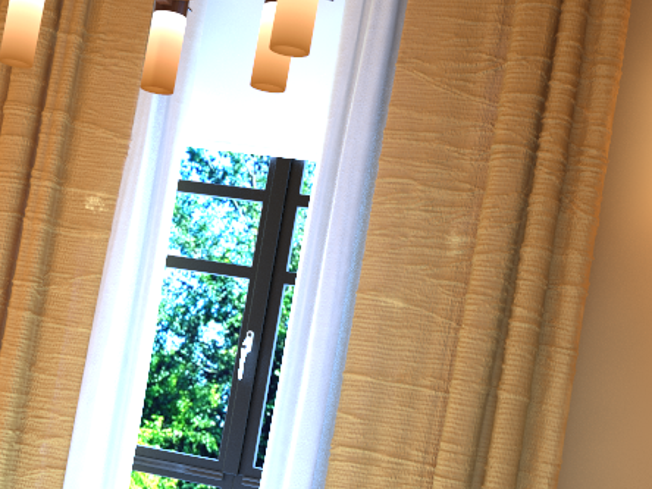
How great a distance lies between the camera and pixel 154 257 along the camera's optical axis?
4.69m

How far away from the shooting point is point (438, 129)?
448 cm

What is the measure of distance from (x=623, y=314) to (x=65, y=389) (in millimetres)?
1957

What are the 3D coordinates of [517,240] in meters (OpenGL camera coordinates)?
(0.63, 0.01, -4.37)

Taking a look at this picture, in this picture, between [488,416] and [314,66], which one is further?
[314,66]

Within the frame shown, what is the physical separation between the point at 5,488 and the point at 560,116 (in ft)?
7.64

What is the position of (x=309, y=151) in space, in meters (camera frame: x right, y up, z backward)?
(-0.07, 0.35, -4.96)

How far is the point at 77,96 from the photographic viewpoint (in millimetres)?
4807

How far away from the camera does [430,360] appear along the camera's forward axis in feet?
14.4

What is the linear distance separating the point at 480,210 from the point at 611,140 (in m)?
0.51

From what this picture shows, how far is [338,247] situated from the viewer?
4.48 meters

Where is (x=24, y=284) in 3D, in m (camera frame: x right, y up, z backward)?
(-1.10, -0.14, -4.66)

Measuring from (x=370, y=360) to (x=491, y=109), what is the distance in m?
0.93

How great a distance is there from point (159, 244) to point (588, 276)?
4.96 ft

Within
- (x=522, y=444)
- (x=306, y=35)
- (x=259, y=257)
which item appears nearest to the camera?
(x=306, y=35)

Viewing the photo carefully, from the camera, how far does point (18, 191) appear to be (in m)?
4.75

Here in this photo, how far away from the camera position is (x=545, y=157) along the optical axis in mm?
4321

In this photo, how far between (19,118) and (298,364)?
1381 mm

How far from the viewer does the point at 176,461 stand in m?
4.91

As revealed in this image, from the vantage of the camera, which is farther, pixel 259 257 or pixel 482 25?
pixel 259 257

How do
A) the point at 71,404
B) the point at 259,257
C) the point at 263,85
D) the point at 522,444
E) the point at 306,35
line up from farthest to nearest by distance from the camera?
the point at 259,257 > the point at 71,404 > the point at 522,444 > the point at 263,85 > the point at 306,35

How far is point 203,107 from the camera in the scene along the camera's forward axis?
5083 millimetres

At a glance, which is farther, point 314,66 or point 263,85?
point 314,66
